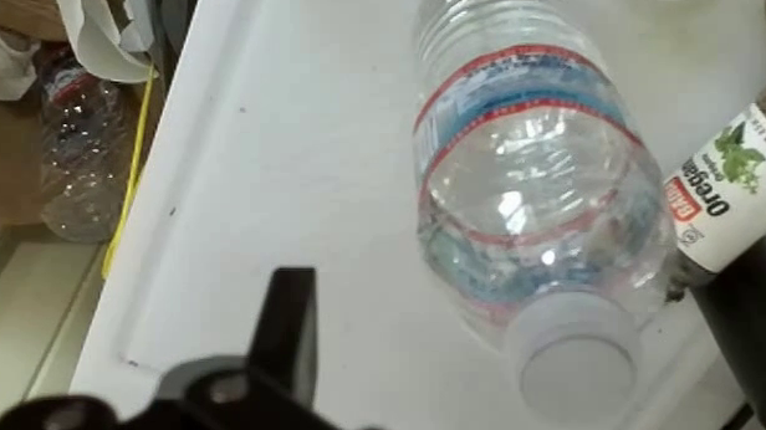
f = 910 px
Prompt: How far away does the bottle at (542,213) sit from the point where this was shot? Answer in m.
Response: I'd say 0.207 m.

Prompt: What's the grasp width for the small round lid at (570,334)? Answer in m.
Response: Just about 0.024 m.

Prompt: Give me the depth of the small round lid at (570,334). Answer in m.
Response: I'd estimate 0.180 m.

